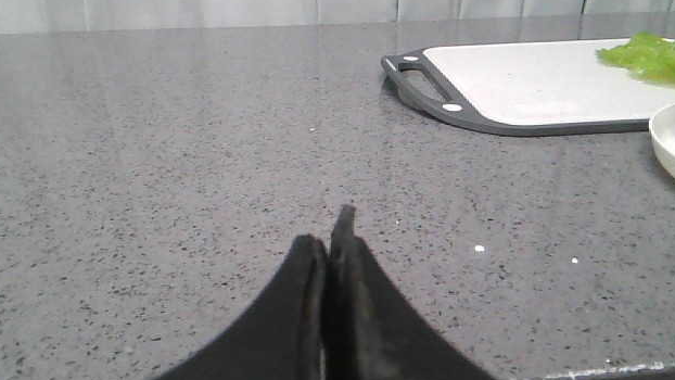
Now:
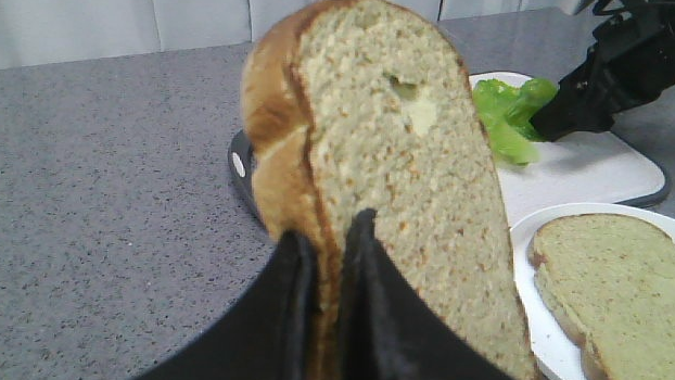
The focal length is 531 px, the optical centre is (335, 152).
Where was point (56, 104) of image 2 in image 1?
[233, 45]
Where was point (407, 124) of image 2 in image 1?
out of view
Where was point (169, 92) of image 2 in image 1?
[325, 43]
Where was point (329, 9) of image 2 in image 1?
out of view
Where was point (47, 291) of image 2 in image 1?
[228, 127]
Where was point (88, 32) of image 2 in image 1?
[261, 2]
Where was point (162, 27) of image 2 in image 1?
[321, 2]
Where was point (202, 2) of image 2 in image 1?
out of view
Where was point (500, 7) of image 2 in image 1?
[649, 6]
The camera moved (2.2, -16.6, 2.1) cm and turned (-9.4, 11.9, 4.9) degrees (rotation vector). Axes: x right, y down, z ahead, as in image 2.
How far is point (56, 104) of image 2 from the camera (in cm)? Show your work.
Match in image 1: (233, 45)
Lens distortion: small
Without the rotation = (233, 45) rotated by (9.4, -11.9, -4.9) degrees = (89, -45)
Disparity in y = -45 - 104 = -149 px
Pixels from centre = -45 - 152 = -197 px
Depth = (focal length * move down - pixels from centre * move ahead) / disparity = (531 * (-16.6) - (-197) * 2.1) / (-149) = (-8814.6 - (-413.7)) / (-149) = -8400.9 / (-149) = 56.4 cm
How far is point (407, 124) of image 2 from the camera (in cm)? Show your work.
Match in image 1: out of view, so can't triangulate
Depth ~ 15.1 cm
